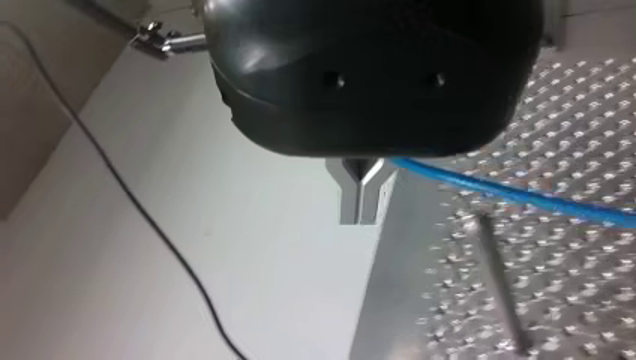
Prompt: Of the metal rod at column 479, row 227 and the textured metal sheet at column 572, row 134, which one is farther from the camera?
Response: the textured metal sheet

